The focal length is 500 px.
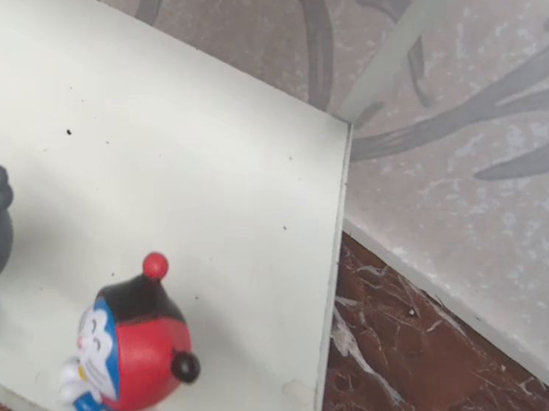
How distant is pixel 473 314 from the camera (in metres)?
0.534

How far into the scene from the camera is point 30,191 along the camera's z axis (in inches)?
6.61

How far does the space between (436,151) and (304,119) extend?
235mm

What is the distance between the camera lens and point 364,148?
49.8 centimetres

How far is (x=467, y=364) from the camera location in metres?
0.464

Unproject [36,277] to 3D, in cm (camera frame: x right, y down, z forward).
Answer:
(-7.8, 2.2, 15.1)

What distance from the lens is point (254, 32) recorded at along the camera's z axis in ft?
1.575

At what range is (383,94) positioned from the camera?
0.470 metres

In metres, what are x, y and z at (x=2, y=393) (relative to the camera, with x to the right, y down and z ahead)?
(-0.077, 0.051, 0.130)

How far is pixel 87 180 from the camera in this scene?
0.183 meters

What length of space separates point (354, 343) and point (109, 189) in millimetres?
284

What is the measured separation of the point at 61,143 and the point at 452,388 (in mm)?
365

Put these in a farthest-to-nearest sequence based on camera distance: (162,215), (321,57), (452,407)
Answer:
(321,57) → (452,407) → (162,215)

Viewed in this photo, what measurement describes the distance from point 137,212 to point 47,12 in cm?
12.3

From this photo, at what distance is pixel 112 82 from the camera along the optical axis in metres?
0.223

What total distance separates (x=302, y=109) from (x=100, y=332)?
0.617ft

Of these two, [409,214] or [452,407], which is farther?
[409,214]

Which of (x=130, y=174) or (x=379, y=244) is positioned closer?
(x=130, y=174)

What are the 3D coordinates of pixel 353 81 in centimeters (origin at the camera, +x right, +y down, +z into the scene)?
(6.2, -10.3, 47.3)

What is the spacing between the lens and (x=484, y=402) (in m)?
0.449

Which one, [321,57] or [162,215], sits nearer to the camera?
[162,215]

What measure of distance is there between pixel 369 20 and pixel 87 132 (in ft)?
1.013

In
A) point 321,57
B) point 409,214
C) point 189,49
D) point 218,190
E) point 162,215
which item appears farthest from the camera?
point 409,214
